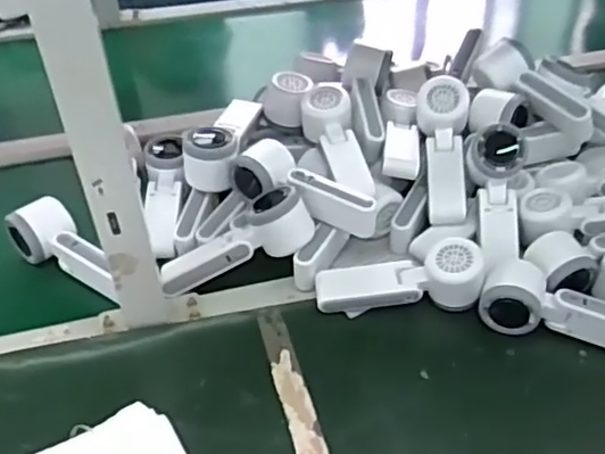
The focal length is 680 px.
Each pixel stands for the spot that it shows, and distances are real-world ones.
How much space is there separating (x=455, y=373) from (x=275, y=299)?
195 millimetres

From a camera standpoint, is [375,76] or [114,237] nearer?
[114,237]

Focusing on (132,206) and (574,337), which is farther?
(574,337)

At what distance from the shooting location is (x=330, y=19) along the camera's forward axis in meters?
1.89

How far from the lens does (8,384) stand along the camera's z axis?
0.60 m

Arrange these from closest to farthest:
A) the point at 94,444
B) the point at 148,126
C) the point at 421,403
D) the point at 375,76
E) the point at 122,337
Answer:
the point at 94,444 → the point at 421,403 → the point at 122,337 → the point at 375,76 → the point at 148,126

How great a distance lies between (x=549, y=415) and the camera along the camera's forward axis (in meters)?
0.58

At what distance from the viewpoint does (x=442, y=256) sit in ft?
2.15

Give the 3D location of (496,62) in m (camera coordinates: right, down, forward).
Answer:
(0.226, -0.191, 0.805)

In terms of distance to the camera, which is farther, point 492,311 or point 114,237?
point 492,311

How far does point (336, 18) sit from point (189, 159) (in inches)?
49.37

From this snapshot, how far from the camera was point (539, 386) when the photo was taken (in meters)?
0.59

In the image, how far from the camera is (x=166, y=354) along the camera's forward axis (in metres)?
0.63

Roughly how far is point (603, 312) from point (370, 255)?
247 millimetres

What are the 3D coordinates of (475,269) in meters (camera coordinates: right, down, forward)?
(0.165, 0.041, 0.641)

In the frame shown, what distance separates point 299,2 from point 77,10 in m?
0.84

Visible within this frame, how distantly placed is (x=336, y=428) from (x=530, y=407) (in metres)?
0.17

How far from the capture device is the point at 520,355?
63.2cm

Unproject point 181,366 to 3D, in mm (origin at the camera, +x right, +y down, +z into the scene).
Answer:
(-112, 130, 620)

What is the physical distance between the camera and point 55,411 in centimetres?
58.5

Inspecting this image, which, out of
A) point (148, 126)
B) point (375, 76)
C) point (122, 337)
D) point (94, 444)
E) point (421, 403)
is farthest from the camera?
point (148, 126)

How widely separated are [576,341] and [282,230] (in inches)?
12.27

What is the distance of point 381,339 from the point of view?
651 mm
